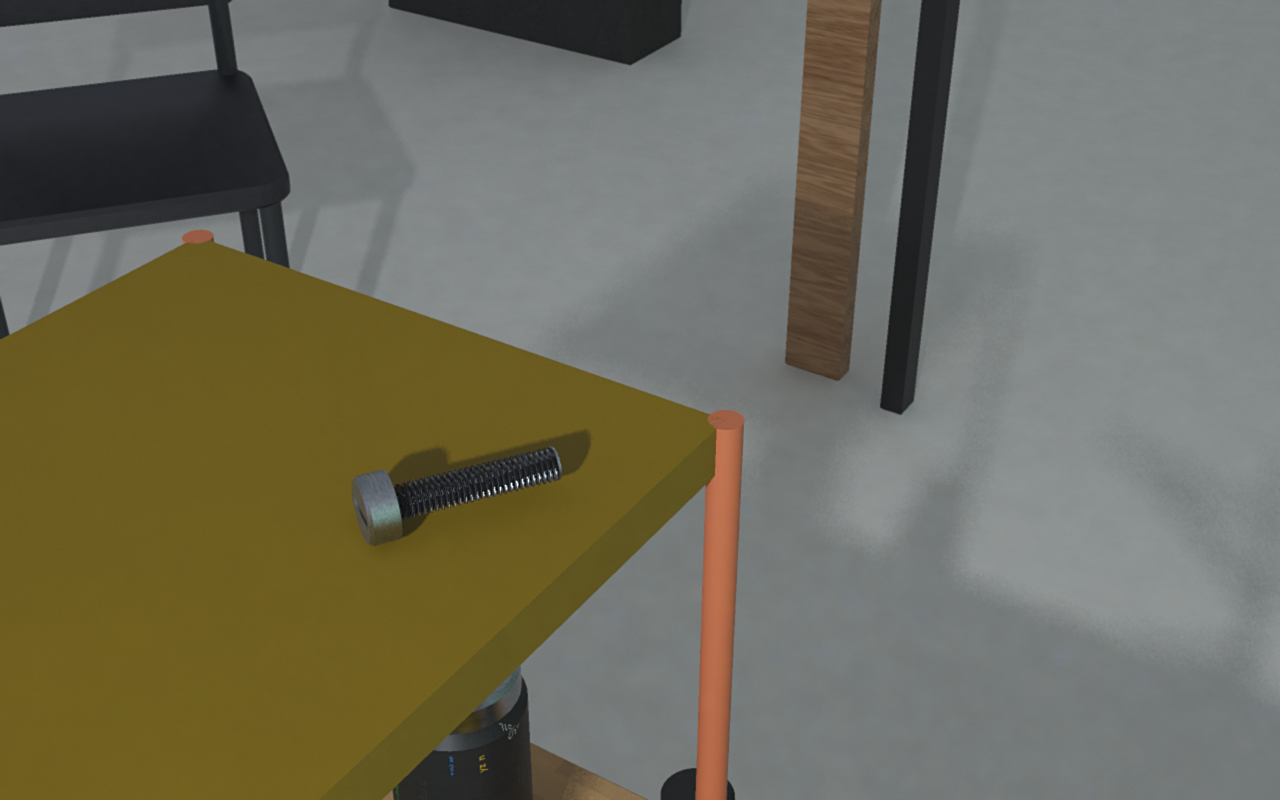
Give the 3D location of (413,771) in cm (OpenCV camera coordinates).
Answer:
(-9.6, 15.8, 67.2)

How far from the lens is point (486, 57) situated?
355.7 centimetres

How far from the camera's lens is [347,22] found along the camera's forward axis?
3.745 meters

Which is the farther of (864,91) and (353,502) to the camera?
(864,91)

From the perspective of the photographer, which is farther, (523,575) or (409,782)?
(409,782)

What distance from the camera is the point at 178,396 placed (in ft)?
1.563

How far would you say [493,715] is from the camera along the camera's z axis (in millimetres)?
661

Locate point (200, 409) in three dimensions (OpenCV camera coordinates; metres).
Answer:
(-0.131, 0.003, 0.470)

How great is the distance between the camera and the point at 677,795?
63.3cm

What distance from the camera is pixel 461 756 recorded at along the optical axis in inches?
26.03

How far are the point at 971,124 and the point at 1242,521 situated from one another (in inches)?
52.89

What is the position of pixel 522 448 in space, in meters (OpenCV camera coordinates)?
(-0.034, 0.014, 0.454)

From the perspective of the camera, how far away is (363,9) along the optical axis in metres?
3.822

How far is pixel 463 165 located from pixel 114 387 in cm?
263.8

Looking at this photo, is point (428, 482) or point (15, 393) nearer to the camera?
point (428, 482)

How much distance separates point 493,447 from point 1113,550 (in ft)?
5.772

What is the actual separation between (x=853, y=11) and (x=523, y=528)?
5.923 feet

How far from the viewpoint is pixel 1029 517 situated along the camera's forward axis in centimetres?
213.3

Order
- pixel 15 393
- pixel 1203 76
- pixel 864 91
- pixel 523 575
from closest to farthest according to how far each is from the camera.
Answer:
pixel 523 575, pixel 15 393, pixel 864 91, pixel 1203 76

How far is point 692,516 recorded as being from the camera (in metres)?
2.132

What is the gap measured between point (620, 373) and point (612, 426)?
1974 mm

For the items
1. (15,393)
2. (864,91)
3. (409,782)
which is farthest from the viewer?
(864,91)

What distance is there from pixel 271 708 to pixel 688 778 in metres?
0.305
